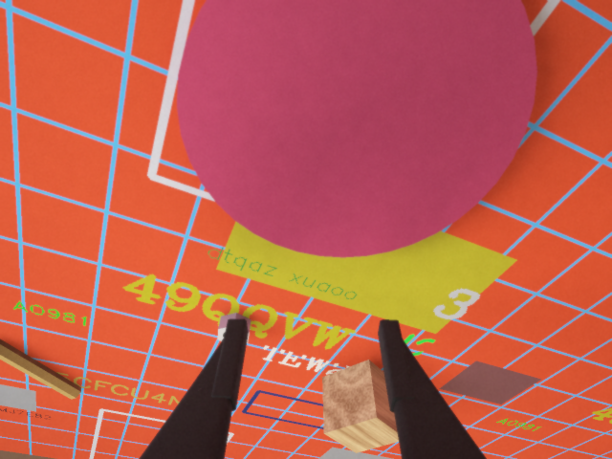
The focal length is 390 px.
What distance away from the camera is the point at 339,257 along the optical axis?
0.141 m

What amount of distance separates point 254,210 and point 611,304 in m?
0.150

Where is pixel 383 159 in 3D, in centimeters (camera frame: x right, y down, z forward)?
(2.2, -2.0, 11.1)

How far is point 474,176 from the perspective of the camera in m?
0.114

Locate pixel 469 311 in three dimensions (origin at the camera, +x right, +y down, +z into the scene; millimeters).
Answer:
(68, 34, 161)

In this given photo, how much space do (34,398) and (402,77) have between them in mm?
245

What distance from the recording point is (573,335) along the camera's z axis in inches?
6.73

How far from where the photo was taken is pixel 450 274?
0.147 metres

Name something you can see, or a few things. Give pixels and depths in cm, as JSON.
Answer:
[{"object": "block", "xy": [358, 407], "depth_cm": 17.2}, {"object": "coaster", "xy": [354, 115], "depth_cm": 10.2}]

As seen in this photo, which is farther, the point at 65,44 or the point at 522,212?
the point at 522,212

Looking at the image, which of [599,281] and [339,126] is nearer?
[339,126]

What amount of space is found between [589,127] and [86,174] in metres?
0.148

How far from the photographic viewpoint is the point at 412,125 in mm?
104

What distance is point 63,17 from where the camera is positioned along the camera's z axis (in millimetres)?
91

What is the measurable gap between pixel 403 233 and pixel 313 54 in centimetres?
6.4

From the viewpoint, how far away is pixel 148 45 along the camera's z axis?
0.095 meters

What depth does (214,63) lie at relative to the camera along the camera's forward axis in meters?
0.094

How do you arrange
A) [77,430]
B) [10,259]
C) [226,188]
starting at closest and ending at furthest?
[226,188] < [10,259] < [77,430]
